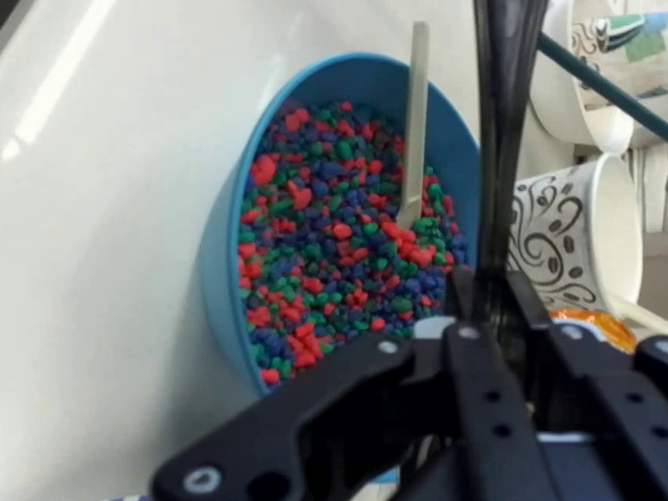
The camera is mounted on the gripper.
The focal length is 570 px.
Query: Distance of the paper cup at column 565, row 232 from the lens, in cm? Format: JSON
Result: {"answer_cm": 27.0}
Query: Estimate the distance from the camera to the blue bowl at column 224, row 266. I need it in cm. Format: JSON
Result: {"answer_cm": 18.5}
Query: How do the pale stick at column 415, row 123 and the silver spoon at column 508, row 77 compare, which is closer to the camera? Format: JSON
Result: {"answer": "silver spoon"}
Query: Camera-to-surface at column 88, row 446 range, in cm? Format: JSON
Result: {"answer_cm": 21.0}
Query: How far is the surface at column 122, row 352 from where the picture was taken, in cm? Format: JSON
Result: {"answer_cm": 22.0}
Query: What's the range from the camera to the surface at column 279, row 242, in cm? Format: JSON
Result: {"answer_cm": 25.3}
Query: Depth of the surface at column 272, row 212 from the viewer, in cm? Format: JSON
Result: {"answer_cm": 23.8}
